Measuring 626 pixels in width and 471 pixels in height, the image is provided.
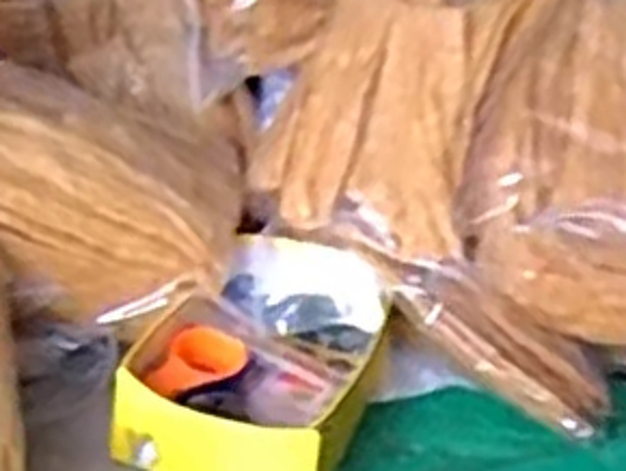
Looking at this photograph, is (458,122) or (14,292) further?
(458,122)

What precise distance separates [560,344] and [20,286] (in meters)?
0.567

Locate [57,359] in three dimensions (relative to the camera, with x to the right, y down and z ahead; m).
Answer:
(-0.267, 0.129, 1.370)

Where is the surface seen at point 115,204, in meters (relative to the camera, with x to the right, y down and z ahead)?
(-0.203, -0.033, 1.364)

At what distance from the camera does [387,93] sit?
4.921 feet

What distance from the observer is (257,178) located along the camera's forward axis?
4.938ft

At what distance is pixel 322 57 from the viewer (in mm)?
1563

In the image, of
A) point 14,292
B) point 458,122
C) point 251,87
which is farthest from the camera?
point 251,87

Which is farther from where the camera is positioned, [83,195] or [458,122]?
[458,122]

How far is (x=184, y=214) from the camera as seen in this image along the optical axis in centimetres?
141.2

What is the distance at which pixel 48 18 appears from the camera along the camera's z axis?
65.11 inches

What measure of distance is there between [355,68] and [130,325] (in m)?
0.394

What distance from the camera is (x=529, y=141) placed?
1525mm

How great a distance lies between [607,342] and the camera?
4.784 ft

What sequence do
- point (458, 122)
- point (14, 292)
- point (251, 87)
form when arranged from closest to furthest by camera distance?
1. point (14, 292)
2. point (458, 122)
3. point (251, 87)

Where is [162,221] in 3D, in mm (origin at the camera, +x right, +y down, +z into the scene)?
(-157, -15, 1393)

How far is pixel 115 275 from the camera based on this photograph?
136.5 centimetres

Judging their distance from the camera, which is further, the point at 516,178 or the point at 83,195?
the point at 516,178

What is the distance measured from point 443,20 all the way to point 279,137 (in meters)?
0.220

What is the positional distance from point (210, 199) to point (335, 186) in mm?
138

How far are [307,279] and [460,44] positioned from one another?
30.6 cm

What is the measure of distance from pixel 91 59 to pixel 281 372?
0.491 meters

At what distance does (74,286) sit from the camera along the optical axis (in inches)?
53.08
